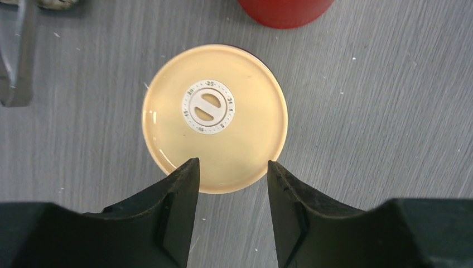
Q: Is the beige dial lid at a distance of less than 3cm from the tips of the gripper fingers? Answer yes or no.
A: No
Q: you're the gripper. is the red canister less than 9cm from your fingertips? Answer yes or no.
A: No
